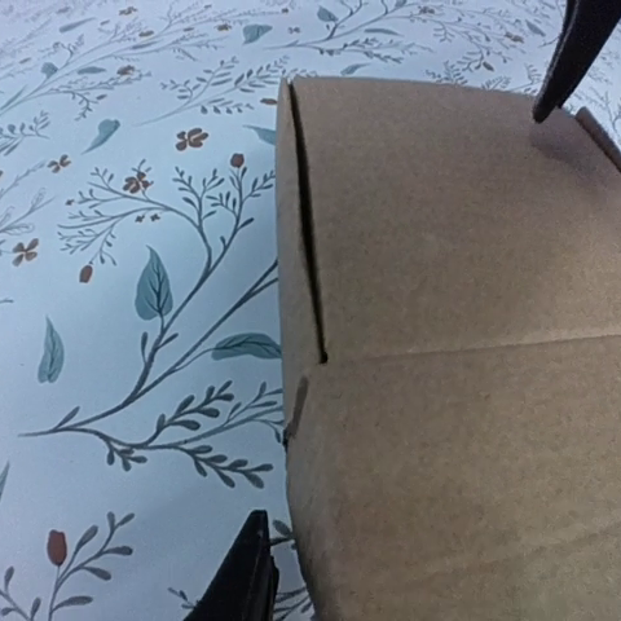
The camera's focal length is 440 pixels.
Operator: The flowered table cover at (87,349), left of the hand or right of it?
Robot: Left.
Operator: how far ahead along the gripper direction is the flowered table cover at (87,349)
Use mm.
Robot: Roughly 60 mm.
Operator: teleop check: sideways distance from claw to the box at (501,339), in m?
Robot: Right 0.033 m.
